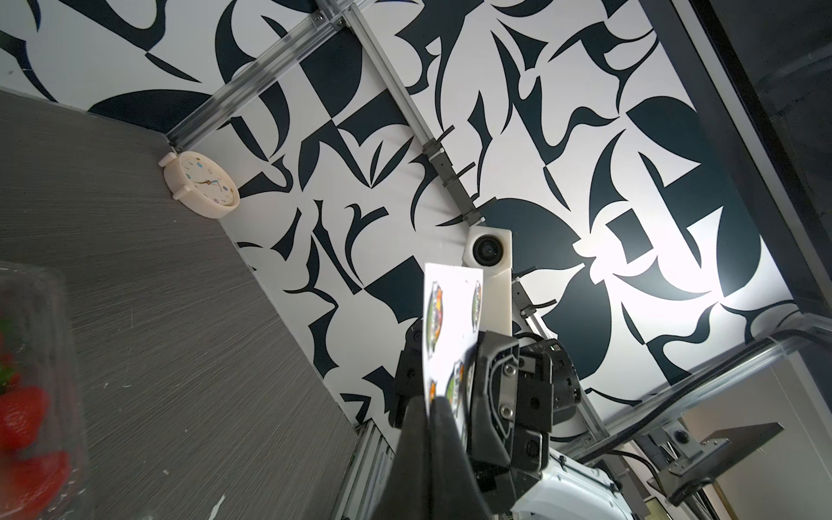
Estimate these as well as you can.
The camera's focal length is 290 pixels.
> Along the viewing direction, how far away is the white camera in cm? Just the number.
20.9
